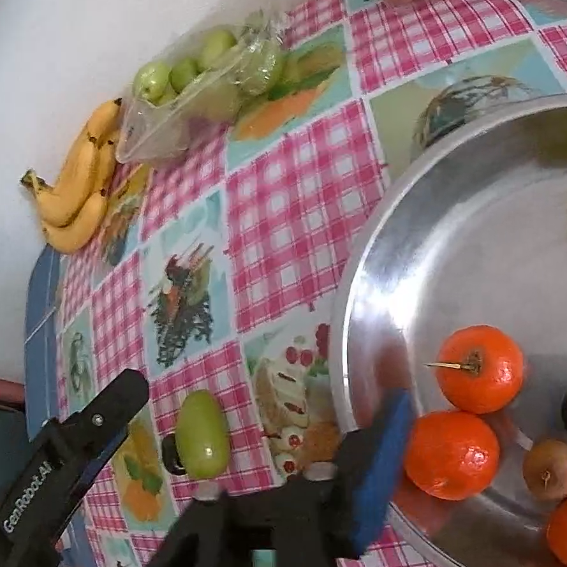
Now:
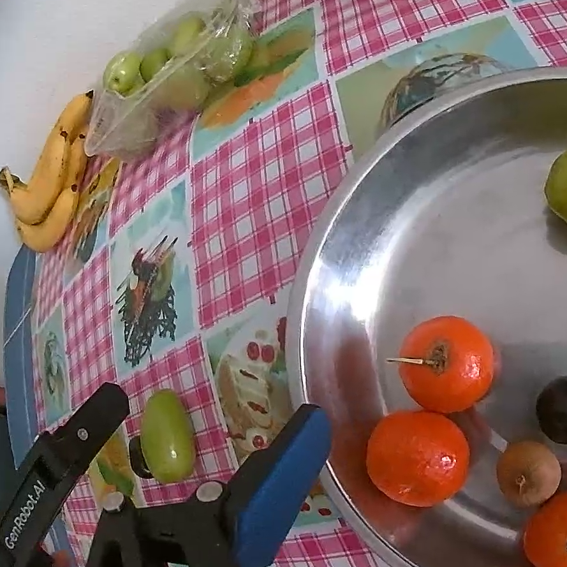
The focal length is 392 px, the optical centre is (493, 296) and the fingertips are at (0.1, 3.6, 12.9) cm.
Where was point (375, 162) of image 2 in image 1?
[414, 181]
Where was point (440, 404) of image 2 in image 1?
[474, 405]
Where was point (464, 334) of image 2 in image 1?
[496, 342]
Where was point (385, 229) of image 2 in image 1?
[422, 244]
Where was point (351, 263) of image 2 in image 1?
[391, 274]
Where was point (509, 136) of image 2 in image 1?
[538, 158]
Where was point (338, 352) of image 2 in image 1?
[379, 357]
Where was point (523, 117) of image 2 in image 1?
[550, 140]
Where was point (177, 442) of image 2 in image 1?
[212, 440]
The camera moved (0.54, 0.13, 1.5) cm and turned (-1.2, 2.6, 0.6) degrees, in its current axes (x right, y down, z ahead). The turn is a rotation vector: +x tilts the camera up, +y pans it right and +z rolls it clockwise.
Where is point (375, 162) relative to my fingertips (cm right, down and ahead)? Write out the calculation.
In image 1: (414, 181)
Lens distortion: too large to triangulate
Depth ≈ 15.5 cm
Right of the camera ≈ -5.0 cm
Down from the camera ≈ -5.7 cm
From the fingertips = (right, down, depth) - fingertips = (-5.0, -5.7, 15.5) - (0.1, 3.6, 12.9) = (-5.1, -9.3, 2.6) cm
Would the fingertips close on that exact spot? no
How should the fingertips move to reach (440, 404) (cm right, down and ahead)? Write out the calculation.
In image 1: (474, 405)
Lens distortion: too large to triangulate
Depth ≈ 14.1 cm
Right of the camera = (x - centre x) · depth / focal length = (440 - 493) · 14.1 / 392 = -1.9 cm
Down from the camera = (y - centre y) · depth / focal length = (404 - 296) · 14.1 / 392 = 3.9 cm
From the fingertips = (right, down, depth) - fingertips = (-1.9, 3.9, 14.1) - (0.1, 3.6, 12.9) = (-2.0, 0.3, 1.2) cm
Would the fingertips close on that exact spot? maybe
